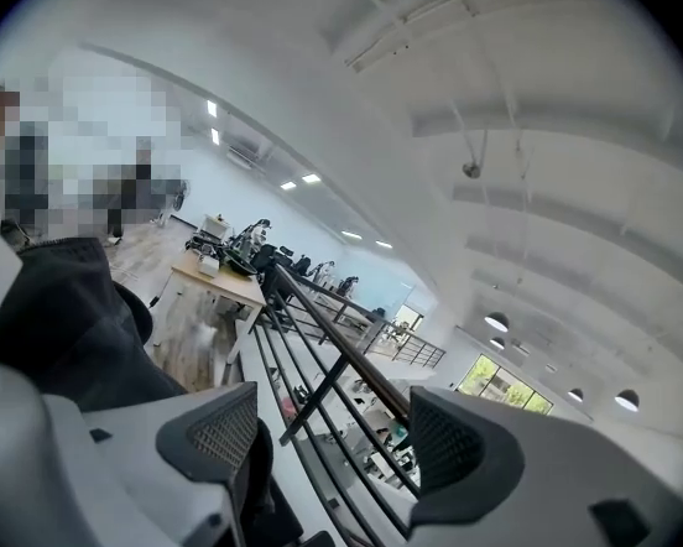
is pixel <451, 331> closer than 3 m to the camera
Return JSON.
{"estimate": false}
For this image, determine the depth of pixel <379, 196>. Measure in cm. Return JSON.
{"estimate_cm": 263.5}
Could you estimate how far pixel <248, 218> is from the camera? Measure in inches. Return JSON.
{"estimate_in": 247.6}
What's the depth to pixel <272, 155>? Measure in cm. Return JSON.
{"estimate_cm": 520.3}
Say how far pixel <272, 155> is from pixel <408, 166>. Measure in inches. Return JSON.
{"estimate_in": 177.1}
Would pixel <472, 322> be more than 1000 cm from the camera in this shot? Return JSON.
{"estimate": false}
